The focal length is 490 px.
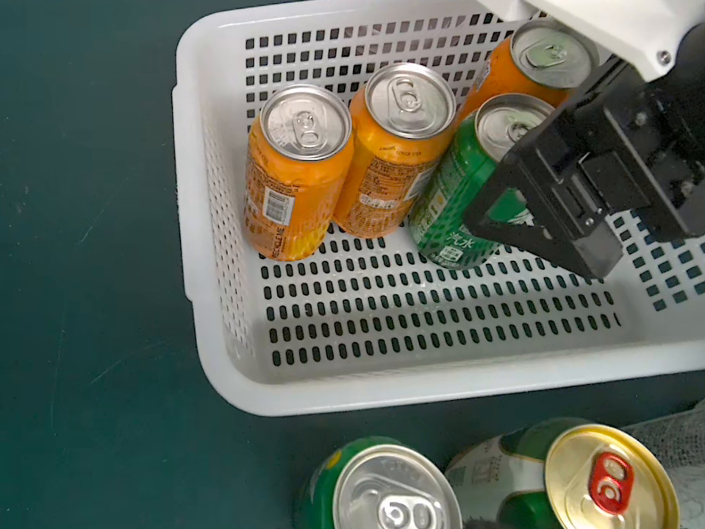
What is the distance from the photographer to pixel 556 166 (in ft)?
0.802

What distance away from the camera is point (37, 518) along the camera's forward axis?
0.275 metres

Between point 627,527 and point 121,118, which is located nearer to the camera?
point 627,527

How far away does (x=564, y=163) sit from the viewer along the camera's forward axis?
9.59 inches

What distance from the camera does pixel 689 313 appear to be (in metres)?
0.387

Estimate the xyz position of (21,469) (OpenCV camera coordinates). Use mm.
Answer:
(-217, 128, 283)

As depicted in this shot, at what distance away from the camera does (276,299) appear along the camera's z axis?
36.7cm

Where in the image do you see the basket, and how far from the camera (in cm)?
(520, 370), 27.1 cm

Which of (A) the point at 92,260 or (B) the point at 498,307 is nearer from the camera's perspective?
(A) the point at 92,260

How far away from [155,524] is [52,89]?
1.204 feet

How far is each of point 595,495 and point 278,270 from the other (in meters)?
0.226

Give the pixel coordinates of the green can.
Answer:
[453, 194]

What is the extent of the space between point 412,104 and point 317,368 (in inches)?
6.79

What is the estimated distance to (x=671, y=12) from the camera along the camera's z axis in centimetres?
22.5

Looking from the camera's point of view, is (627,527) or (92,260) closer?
(627,527)

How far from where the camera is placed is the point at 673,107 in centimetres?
22.5

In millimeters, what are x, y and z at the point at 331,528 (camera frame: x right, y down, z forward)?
(-11, 106, 215)

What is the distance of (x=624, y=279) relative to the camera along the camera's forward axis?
426 mm

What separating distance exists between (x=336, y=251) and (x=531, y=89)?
0.161 metres
